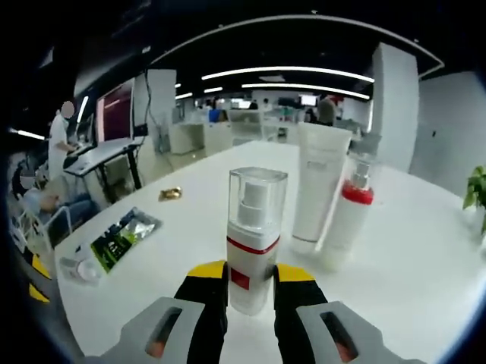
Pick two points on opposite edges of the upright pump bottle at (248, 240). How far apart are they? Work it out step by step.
Actual size ≈ 3.1 cm
Edge pixels: (226, 237), (278, 244)
Size in pixels = √((278 − 226)² + (244 − 237)²) = 52 px
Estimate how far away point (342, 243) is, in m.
0.169
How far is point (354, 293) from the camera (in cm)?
15.5
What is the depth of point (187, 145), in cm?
335.7
